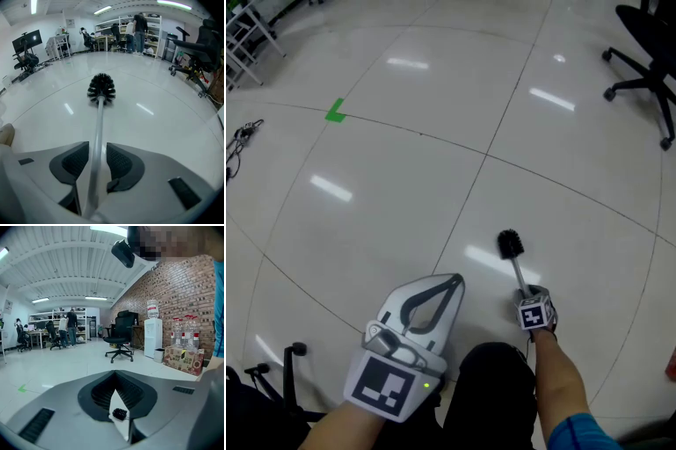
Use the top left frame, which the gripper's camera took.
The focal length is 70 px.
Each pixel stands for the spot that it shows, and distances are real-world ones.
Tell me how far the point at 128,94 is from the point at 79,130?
7.77 inches

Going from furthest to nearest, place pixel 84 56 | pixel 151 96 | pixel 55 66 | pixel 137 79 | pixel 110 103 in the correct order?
pixel 84 56, pixel 55 66, pixel 137 79, pixel 151 96, pixel 110 103

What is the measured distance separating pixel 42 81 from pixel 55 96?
14.33 inches

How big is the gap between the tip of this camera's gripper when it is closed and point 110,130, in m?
0.046

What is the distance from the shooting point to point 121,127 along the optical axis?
154 mm

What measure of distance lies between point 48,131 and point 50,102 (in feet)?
0.404

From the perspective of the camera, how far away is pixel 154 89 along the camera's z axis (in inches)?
11.15

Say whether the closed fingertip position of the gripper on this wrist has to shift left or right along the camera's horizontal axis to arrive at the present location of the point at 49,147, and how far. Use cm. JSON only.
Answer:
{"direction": "left", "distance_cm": 10.8}

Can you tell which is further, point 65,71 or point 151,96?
point 65,71

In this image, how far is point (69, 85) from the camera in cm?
25.1

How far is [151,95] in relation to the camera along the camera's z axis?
249mm

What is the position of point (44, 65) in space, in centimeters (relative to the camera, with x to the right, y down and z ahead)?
(-139.0, -100.9, 75.9)

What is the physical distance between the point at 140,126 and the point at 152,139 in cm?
4.2

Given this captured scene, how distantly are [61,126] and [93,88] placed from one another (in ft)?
0.405

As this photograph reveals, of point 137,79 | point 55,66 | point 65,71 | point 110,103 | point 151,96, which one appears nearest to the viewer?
point 110,103

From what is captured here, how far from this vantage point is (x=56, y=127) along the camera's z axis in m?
0.129

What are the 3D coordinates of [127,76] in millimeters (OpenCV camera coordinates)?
(96, -201, 349)

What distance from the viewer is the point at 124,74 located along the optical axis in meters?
0.365

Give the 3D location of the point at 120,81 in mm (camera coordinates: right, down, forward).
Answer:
(46, -147, 301)

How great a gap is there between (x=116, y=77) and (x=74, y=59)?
1241mm

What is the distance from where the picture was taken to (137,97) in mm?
230

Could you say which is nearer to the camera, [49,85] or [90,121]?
[90,121]

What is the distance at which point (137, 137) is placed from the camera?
0.466 ft

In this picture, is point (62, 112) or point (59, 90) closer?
point (62, 112)

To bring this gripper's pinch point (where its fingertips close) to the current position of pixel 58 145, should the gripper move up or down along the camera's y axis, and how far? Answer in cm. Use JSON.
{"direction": "down", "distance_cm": 2.8}

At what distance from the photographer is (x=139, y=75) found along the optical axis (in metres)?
0.381

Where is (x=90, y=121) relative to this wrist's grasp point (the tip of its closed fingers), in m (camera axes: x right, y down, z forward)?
(-0.025, -0.024, 0.048)
